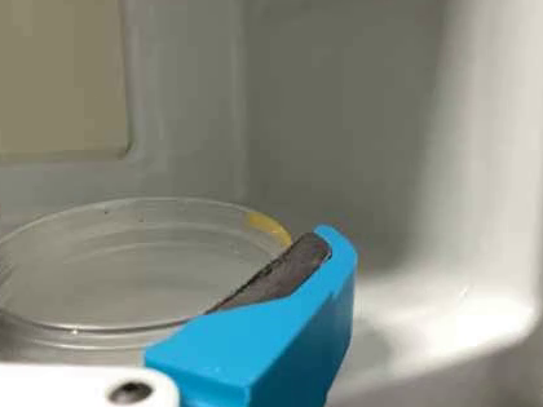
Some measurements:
Query: Estimate the camera's range to pixel (482, 149).
Result: Around 208 mm.
Query: farther from camera: pixel (61, 128) or pixel (503, 142)?
Result: Pixel (61, 128) is more distant.
Query: Which is the more faraway one, pixel (500, 191) or pixel (252, 49)?
Result: The more distant is pixel (252, 49).
Query: How far does pixel (460, 310) lie from the point of view of this shot?
Result: Its depth is about 206 mm.
Query: I'd like to know the distance between pixel (61, 128) and pixel (519, 43).
Result: Just about 289 mm.
Query: Estimate depth: pixel (519, 43).
Result: Roughly 186 mm.
